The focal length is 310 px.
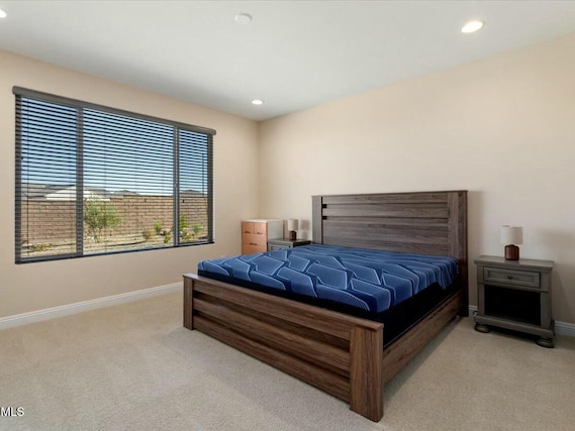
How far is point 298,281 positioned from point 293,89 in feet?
8.92

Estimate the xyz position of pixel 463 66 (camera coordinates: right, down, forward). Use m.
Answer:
(1.84, -1.57, 3.27)

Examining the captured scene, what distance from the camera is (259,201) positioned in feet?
17.5

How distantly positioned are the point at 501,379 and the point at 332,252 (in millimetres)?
1769

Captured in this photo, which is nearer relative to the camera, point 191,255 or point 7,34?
point 7,34

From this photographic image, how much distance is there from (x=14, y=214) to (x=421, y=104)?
4.41 metres

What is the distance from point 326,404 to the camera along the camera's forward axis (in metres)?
1.77

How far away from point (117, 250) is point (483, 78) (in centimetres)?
443

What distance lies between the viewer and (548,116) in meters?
2.85

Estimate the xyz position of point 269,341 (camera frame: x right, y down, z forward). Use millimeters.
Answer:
(-134, 903, 2178)

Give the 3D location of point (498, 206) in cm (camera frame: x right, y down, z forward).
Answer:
(207, -9, 309)

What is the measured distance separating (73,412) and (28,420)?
20cm

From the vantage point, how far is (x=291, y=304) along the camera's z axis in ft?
6.71

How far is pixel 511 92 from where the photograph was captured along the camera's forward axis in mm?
3016

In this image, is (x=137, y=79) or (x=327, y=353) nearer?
(x=327, y=353)

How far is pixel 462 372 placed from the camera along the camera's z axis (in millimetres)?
2119

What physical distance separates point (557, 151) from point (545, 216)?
1.90 feet

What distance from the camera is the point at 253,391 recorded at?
187 cm

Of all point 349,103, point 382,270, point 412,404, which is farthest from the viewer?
point 349,103

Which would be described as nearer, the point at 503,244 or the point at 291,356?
the point at 291,356

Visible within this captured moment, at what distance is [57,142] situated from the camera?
3.12 m

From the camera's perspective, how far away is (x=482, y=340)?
2642 mm

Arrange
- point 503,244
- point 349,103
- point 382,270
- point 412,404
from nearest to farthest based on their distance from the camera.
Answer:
point 412,404
point 382,270
point 503,244
point 349,103
